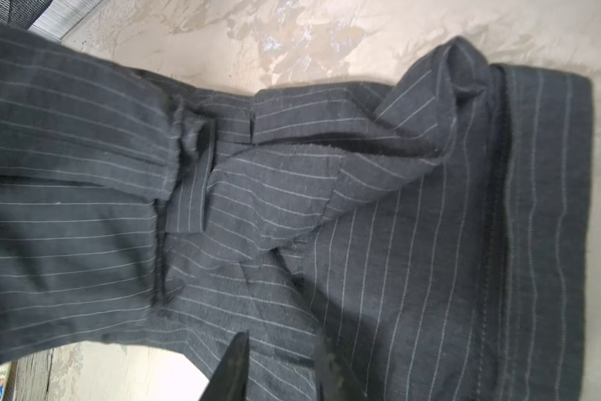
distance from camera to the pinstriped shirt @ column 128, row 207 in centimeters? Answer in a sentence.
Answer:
The distance from the camera to the pinstriped shirt @ column 128, row 207 comes out to 22.1cm.
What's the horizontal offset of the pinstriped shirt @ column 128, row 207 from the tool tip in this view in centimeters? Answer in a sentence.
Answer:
Measured sideways from the fingers, the position of the pinstriped shirt @ column 128, row 207 is 12.6cm left.
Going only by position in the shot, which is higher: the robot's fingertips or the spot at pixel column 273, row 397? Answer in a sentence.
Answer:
The robot's fingertips are higher in the shot.
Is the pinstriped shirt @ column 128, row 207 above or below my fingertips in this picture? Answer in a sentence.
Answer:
The pinstriped shirt @ column 128, row 207 appears above the fingertips in the picture.
